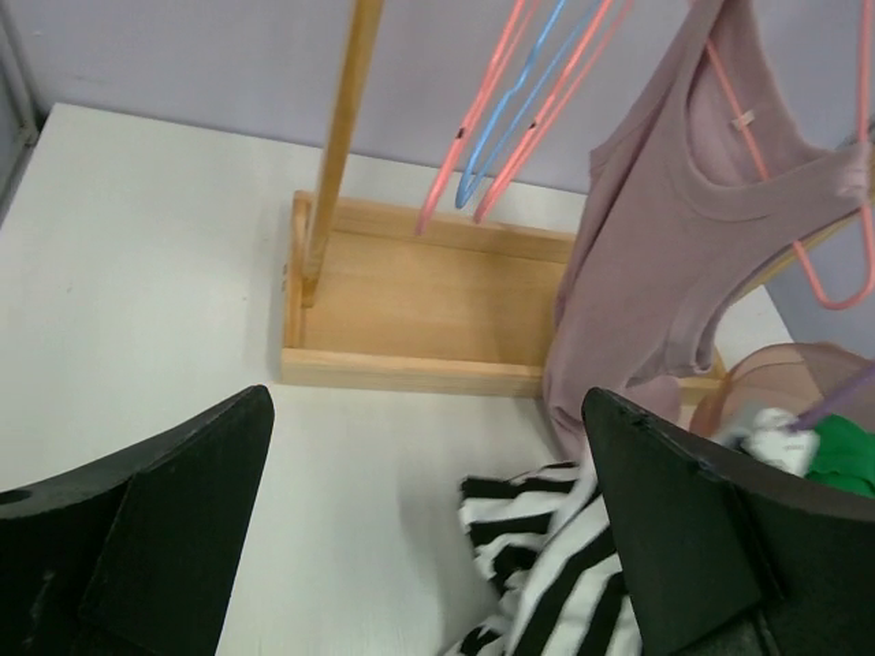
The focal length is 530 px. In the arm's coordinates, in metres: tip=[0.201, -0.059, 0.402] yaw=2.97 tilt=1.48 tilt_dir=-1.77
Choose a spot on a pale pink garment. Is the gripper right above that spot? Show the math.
Pale pink garment: pixel (681, 222)
Going straight down, the gripper lands at: (295, 604)
Offset right in the picture ≈ 0.240 m
Offset up in the picture ≈ 0.258 m
Picture right, in the arm's axes = (cos(yaw), sin(yaw)) = (cos(2.97), sin(2.97)) = (-0.985, 0.171)
Picture up, in the arm's axes = (-sin(yaw), cos(yaw)) = (-0.171, -0.985)
Move = offset right × picture right + offset up × picture up = 0.240 × (-0.985, 0.171) + 0.258 × (-0.171, -0.985) = (-0.281, -0.213) m
Goal = tip + move = (0.201, -0.059) + (-0.281, -0.213) = (-0.080, -0.272) m
Length of the move = √((-0.281)² + (-0.213)²) = 0.353 m
Lined up (within 0.02 m)? 0.353 ≥ 0.02, so no
